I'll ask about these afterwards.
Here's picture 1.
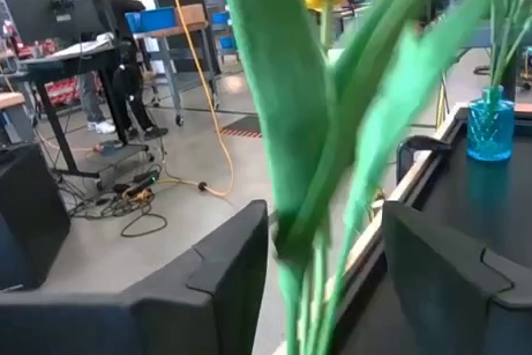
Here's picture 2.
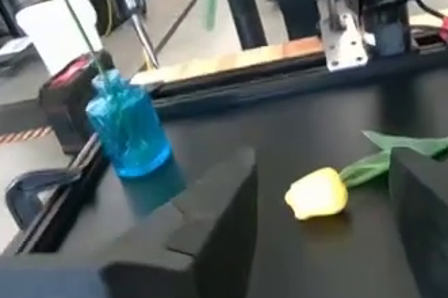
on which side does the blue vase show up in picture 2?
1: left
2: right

1

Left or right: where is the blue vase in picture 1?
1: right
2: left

1

